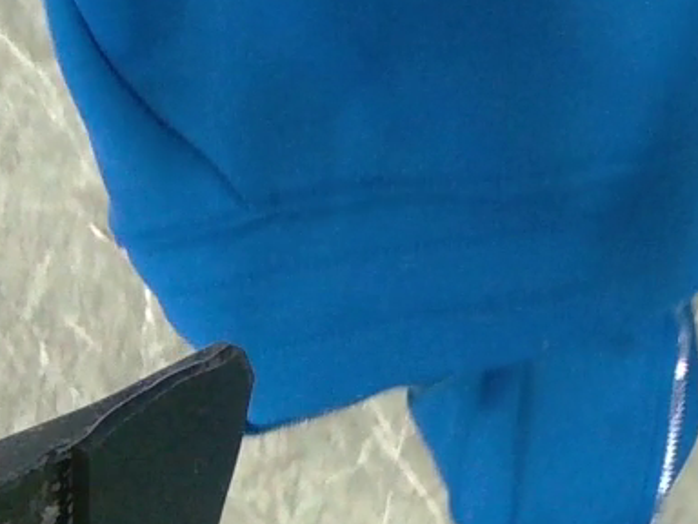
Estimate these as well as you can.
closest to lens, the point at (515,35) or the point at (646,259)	The point at (515,35).
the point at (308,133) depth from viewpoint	0.223m.
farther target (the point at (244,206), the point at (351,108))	The point at (244,206).
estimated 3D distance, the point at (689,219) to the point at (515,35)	0.077m.
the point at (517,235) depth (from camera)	0.226m.
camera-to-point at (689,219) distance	0.210m.
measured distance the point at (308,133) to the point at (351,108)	0.022m.
